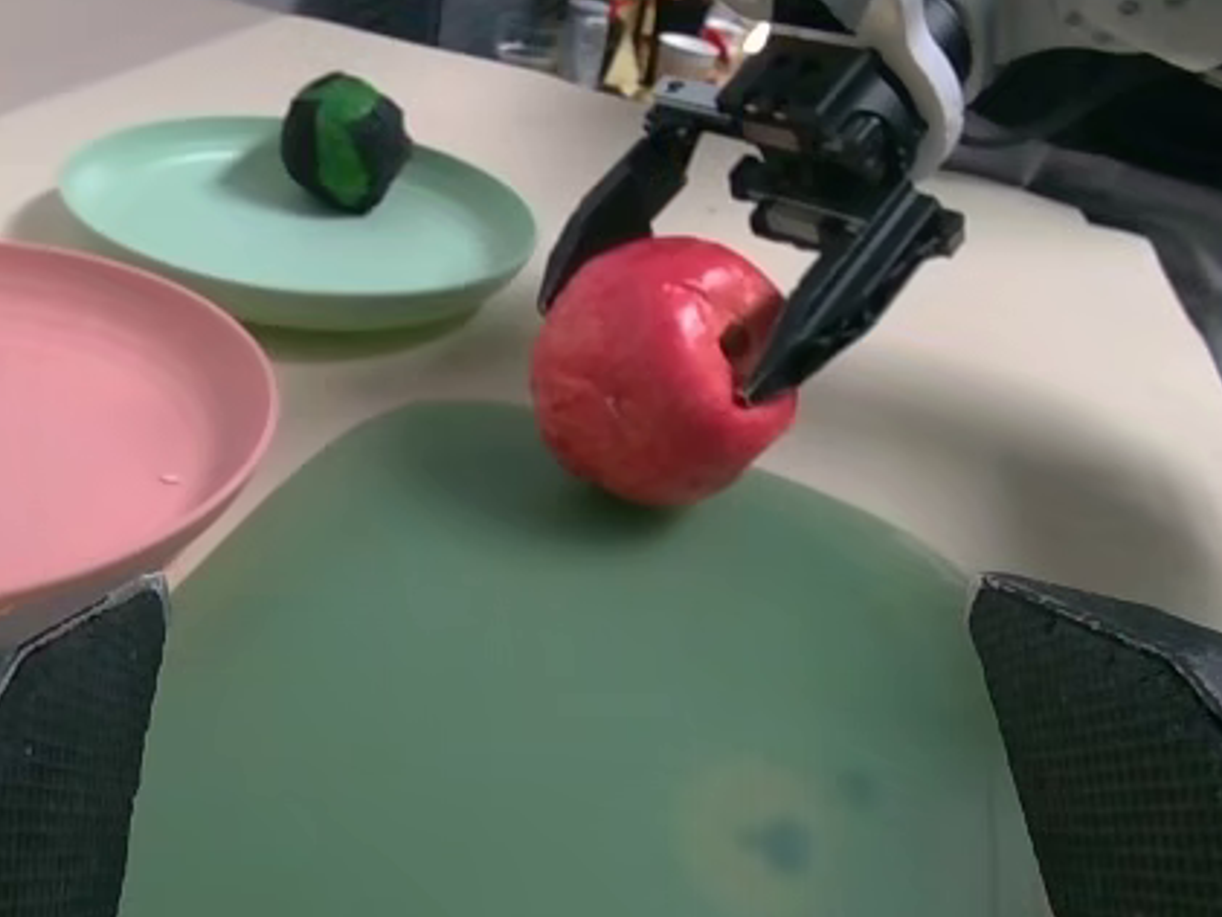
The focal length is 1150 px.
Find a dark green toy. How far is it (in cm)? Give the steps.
Position in the image: (343, 132)
Endpoints: (292, 108), (395, 174)
Size in pixels = sqrt((395 - 292)**2 + (174 - 108)**2) = 122 px
True size ~ 5.1 cm
Depth = focal length * true size / size in pixels = 1150 * 5.1 / 122 = 48.1 cm
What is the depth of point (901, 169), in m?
0.327
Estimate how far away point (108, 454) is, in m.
0.328
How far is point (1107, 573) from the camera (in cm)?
37.0
